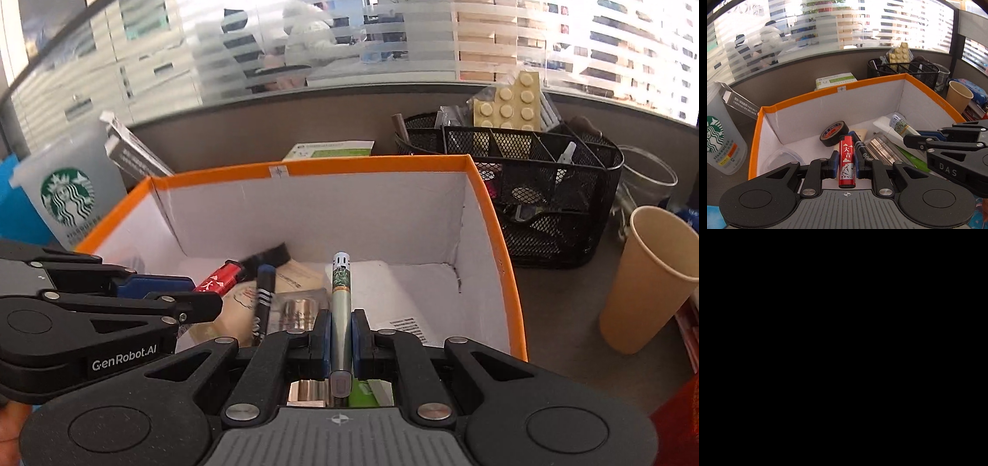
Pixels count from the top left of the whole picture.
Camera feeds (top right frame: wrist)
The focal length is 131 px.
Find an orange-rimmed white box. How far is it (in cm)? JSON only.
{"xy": [842, 87], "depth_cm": 21.3}
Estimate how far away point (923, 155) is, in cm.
18.1
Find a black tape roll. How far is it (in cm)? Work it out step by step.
Location: (834, 131)
Edges: (823, 144), (845, 123)
Span in the image = √((845 - 823)² + (144 - 123)²) = 30 px
Actual span ≈ 5.4 cm
Depth = focal length × actual span / span in the image = 131 × 5.4 / 30 = 23.6 cm
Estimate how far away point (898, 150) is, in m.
0.194
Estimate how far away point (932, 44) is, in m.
0.323
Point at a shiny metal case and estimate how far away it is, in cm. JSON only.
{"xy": [880, 149], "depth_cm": 19.7}
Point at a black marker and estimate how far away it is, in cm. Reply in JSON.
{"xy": [860, 145], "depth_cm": 20.0}
